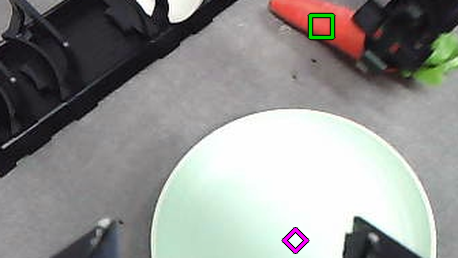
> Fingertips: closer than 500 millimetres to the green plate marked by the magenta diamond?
yes
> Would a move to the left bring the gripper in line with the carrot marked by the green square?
no
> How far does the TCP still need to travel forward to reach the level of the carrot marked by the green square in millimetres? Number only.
428
